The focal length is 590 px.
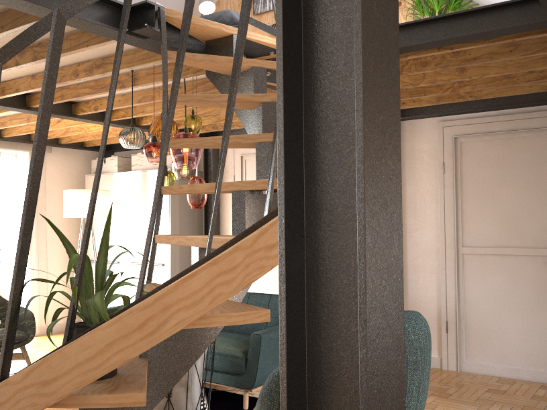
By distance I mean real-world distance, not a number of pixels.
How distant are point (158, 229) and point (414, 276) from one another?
11.7ft

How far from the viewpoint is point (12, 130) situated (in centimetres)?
662

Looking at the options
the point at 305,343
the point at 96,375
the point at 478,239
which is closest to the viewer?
the point at 305,343

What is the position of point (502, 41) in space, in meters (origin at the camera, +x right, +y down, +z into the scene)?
(1.27, -0.91, 3.35)

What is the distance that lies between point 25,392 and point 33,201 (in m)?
0.57

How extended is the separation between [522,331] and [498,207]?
3.57ft

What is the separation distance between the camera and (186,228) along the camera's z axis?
6.98 m

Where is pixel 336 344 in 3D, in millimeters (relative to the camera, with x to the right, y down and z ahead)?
(92, 204, 875)

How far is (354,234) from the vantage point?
2.83ft

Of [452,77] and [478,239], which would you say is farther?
[478,239]

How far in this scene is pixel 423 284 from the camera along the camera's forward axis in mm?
5716

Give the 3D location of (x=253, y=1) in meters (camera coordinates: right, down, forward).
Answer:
(-0.23, -2.33, 6.78)

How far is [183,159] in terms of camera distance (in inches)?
158

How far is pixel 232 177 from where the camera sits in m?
6.96

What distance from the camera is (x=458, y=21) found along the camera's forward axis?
10.6 ft

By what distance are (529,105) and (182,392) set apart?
3.69 meters

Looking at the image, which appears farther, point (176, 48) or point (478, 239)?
point (478, 239)

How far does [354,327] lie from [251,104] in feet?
7.34

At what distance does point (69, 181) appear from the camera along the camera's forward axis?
7662 millimetres

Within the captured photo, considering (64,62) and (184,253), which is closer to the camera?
(64,62)

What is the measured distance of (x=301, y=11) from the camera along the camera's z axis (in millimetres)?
916

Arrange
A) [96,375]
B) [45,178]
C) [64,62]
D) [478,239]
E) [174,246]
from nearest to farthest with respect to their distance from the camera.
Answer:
[96,375]
[64,62]
[478,239]
[174,246]
[45,178]

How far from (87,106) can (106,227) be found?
365 cm
